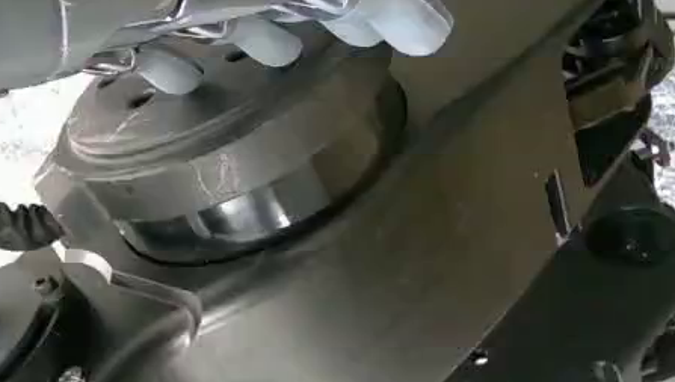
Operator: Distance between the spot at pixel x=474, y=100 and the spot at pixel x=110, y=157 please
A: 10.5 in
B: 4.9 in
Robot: B
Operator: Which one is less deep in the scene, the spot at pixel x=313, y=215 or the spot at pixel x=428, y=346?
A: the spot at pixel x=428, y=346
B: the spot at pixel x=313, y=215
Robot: B
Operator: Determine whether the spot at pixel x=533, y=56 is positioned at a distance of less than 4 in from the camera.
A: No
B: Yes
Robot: A
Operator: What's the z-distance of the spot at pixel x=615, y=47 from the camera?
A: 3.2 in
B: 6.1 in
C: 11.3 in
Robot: C
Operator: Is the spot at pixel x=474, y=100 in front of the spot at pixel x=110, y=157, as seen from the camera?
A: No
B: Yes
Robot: A
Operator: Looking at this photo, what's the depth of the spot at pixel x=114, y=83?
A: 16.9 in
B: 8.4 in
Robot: B
